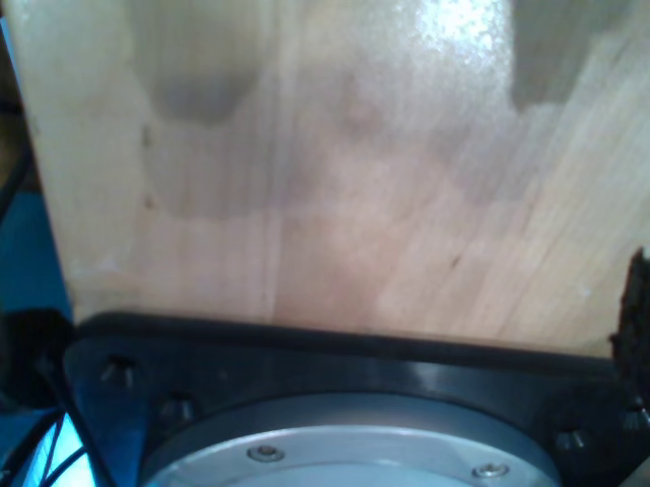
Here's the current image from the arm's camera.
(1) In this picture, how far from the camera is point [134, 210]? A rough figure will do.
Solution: approximately 5 inches
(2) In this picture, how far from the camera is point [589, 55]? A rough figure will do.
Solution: approximately 4 inches
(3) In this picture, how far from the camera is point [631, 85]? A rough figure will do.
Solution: approximately 4 inches
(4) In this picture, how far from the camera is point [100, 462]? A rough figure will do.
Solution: approximately 6 inches
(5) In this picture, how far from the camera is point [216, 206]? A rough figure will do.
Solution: approximately 5 inches
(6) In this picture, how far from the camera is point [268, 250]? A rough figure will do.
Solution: approximately 5 inches
